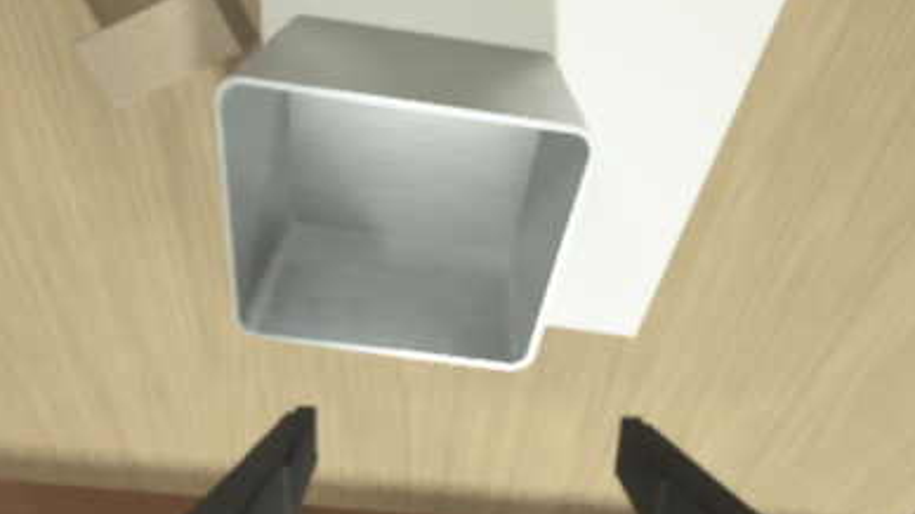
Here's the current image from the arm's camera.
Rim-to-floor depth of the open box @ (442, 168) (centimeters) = 13
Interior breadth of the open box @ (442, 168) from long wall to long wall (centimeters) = 14
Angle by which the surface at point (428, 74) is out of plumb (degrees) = 0
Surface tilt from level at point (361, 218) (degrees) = 1
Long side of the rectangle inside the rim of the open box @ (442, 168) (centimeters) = 17
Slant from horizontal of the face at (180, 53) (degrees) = 0
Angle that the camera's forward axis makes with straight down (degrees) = 32
